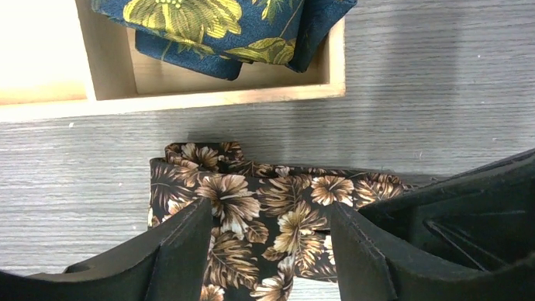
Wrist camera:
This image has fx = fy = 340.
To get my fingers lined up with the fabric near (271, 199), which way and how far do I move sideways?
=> 0.1 cm right
